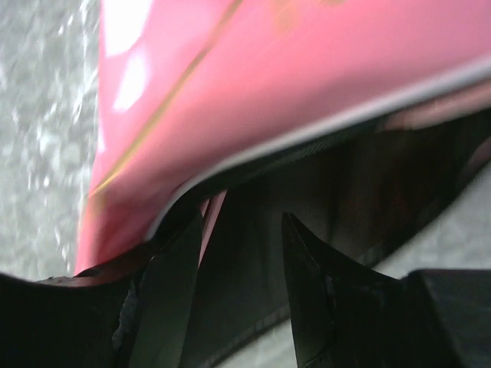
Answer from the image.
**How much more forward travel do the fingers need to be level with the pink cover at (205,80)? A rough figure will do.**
The pink cover at (205,80) is 6 centimeters ahead.

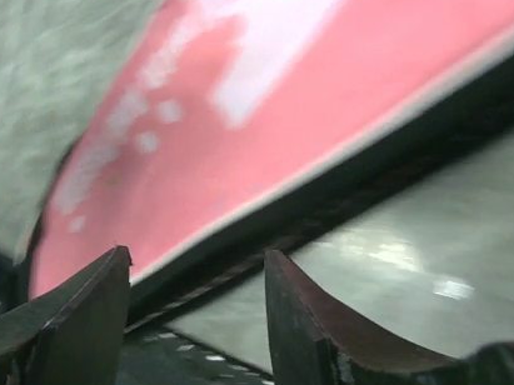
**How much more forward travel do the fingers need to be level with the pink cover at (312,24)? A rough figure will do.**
The pink cover at (312,24) is 10 centimeters ahead.

